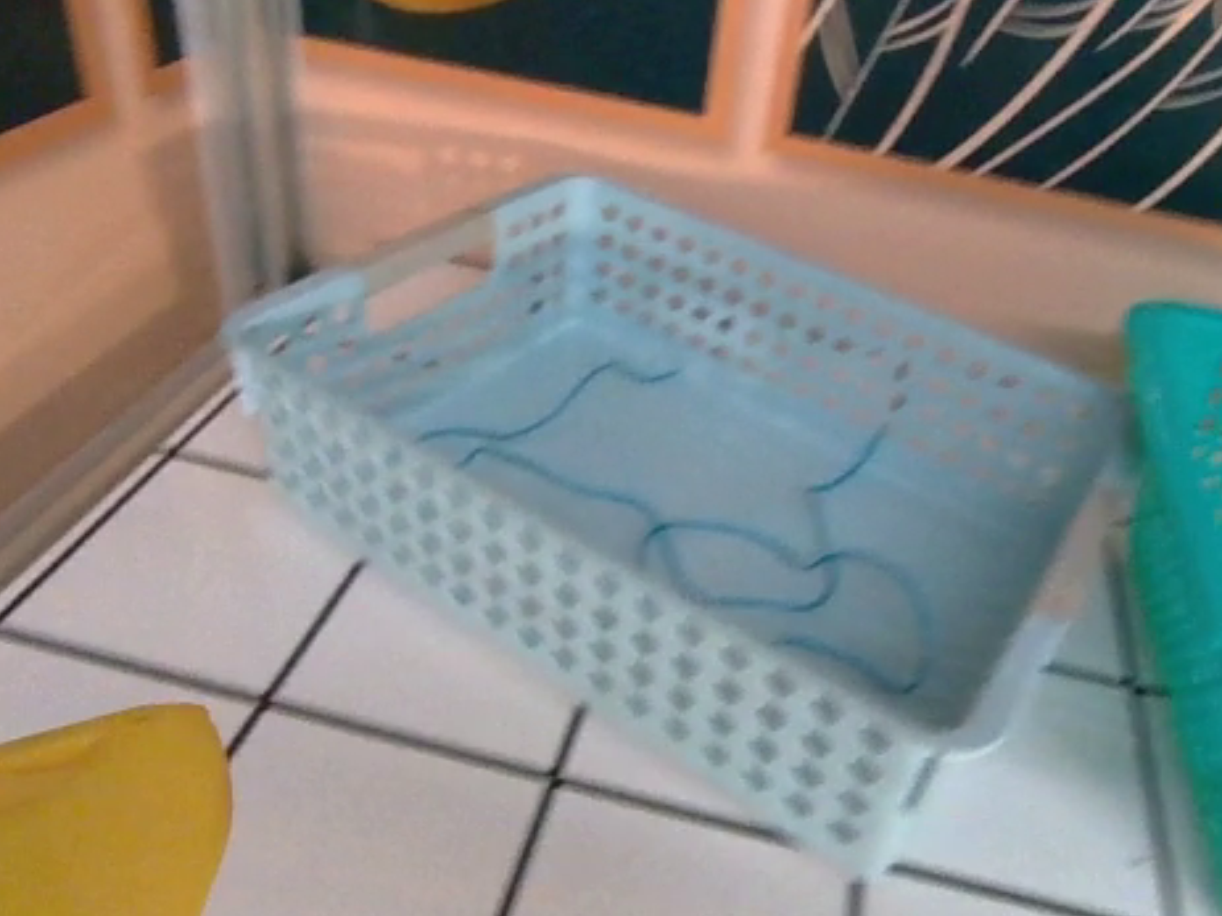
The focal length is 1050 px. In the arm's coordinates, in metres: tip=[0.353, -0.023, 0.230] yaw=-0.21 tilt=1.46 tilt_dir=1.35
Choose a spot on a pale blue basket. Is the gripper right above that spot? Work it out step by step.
Pale blue basket: at (571, 616)
Where the gripper would land: below the picture
Error right in the picture ≈ -0.024 m
Error up in the picture ≈ 0.176 m
Picture right, in the arm's axes = (cos(yaw), sin(yaw)) = (cos(-0.21), sin(-0.21)) = (0.978, -0.208)
Picture up, in the arm's axes = (-sin(yaw), cos(yaw)) = (0.208, 0.978)
Move = error right · picture right + error up · picture up = -0.024 · (0.978, -0.208) + 0.176 · (0.208, 0.978) = (0.013, 0.177) m
Goal = tip + move = (0.353, -0.023) + (0.013, 0.177) = (0.366, 0.154) m
Distance to move = √(0.013² + 0.177²) = 0.177 m
Lined up (within 0.02 m)? 0.177 ≥ 0.02, so no
